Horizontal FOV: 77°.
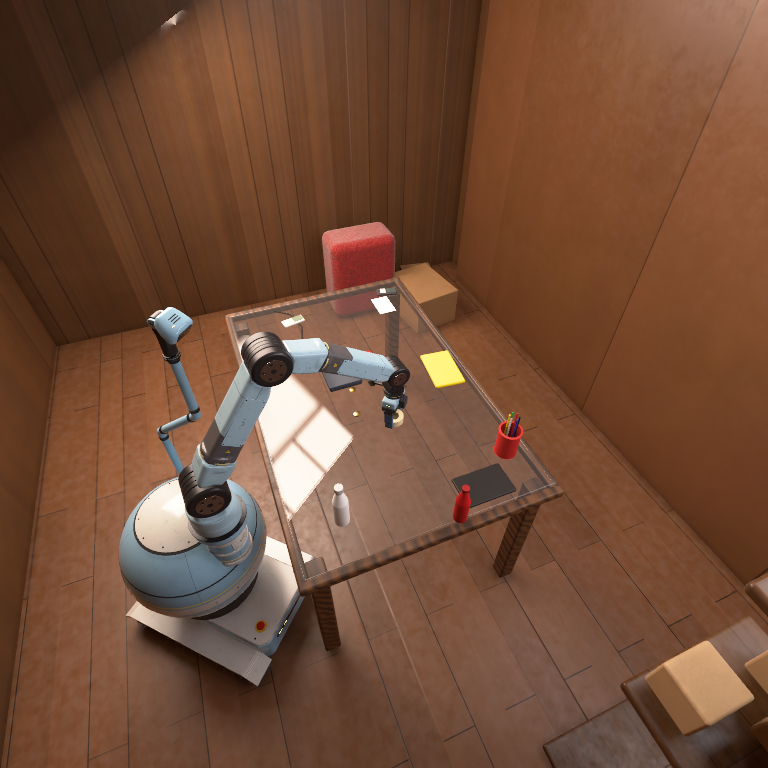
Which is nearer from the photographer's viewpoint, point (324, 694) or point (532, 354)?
point (324, 694)

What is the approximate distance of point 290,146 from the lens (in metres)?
3.206

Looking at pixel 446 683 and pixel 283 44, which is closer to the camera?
pixel 446 683

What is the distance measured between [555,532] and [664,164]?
178.9 centimetres

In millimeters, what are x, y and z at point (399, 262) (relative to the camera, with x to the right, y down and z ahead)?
(134, -1054, 4160)

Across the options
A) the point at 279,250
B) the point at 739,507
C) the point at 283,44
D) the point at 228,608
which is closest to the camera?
the point at 228,608

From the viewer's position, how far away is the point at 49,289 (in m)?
3.228

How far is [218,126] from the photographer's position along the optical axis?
2.972 metres

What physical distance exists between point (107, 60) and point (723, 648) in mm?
3650

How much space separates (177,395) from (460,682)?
2.347 metres

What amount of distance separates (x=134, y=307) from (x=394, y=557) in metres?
2.935

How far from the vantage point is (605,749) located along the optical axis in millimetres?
1798

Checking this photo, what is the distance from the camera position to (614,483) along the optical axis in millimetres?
2672

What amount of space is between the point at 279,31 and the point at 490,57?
1282 millimetres

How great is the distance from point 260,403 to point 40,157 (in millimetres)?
2555

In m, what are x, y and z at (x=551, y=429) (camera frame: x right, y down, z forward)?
(1.031, 0.280, 2.950)

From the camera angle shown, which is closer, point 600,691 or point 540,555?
point 600,691

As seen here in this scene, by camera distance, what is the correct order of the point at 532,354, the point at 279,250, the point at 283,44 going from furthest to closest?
1. the point at 279,250
2. the point at 532,354
3. the point at 283,44

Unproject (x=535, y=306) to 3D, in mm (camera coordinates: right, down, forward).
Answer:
(1015, -519, 3214)

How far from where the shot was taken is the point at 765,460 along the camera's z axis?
2.007 metres

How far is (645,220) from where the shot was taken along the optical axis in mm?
2246

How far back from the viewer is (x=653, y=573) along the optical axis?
7.574ft

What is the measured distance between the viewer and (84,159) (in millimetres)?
2825
